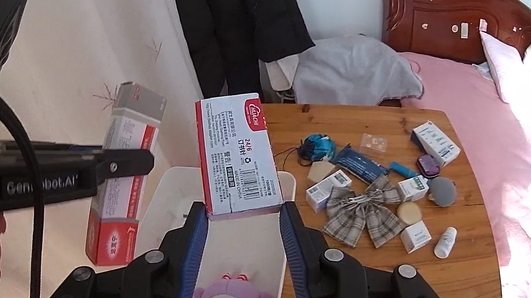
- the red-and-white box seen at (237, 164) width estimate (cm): 3.5
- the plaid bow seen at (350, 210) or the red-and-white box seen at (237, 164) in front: red-and-white box
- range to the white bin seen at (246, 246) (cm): 37.6
